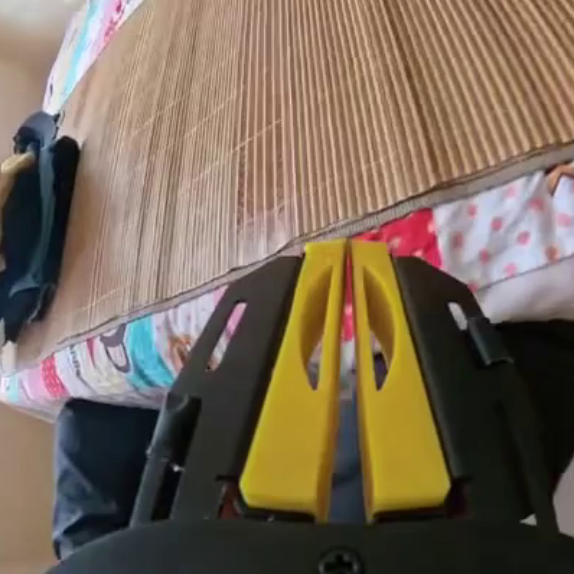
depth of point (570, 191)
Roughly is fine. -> approximately 20 centimeters
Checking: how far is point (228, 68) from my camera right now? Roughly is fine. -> approximately 49 centimeters
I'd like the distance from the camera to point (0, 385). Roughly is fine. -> approximately 99 centimeters
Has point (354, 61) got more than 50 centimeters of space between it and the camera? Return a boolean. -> false
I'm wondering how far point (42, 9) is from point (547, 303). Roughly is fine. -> approximately 228 centimeters
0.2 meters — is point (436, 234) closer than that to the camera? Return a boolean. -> false
